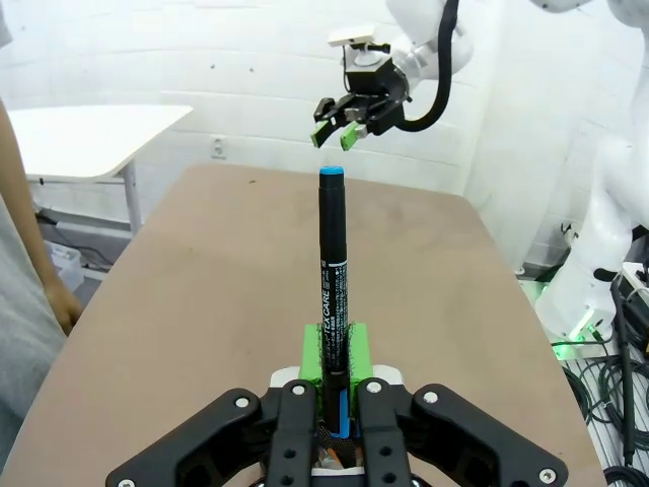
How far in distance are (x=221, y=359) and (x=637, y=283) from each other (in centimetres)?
101.1

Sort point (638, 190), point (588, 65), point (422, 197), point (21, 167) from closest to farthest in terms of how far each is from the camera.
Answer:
point (21, 167) < point (638, 190) < point (422, 197) < point (588, 65)

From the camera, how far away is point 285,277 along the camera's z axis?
46.6 cm

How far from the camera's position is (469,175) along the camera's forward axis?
63.33 inches

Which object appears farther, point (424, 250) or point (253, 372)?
point (424, 250)

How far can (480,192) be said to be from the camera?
5.414ft

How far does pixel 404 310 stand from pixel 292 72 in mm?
1314

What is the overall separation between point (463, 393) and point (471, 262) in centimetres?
25.7

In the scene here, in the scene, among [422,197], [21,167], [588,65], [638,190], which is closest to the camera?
[21,167]

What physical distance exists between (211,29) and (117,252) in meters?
1.170

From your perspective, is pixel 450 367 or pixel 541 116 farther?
pixel 541 116

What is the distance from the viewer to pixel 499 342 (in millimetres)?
415

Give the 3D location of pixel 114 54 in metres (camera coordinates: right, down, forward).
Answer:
(-1.005, -0.930, 1.383)

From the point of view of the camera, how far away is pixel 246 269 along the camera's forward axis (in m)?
0.468

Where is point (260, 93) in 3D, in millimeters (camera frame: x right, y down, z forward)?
(-279, -676, 1497)

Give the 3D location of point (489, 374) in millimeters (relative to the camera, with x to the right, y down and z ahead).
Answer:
(187, 143, 371)

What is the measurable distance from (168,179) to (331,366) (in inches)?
72.44

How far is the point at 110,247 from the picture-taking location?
5.633 ft

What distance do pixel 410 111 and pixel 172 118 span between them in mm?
972

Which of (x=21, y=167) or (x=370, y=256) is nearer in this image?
(x=21, y=167)

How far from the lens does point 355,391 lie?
4.36 inches

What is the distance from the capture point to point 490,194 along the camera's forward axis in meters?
1.650

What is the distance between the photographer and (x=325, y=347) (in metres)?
0.131
